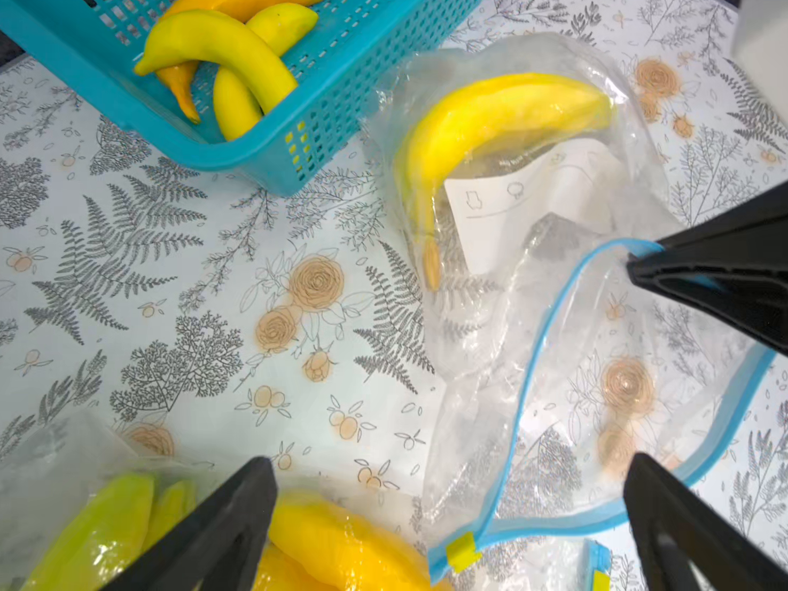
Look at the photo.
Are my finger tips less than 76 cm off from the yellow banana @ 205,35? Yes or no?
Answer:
yes
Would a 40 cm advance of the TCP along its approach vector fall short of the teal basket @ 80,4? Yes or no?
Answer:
no
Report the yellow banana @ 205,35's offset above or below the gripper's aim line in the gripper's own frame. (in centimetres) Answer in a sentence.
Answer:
The gripper's vertical error to the yellow banana @ 205,35, expressed in its own frame, is 11.1 cm up.
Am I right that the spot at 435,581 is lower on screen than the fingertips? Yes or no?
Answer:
Yes.
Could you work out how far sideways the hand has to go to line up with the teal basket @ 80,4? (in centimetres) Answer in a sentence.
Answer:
To line the gripper up with the teal basket @ 80,4, it needs to move 26.8 cm left.
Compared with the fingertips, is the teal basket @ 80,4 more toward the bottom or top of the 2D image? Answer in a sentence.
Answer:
The teal basket @ 80,4 is closer to the top edge than the fingertips.
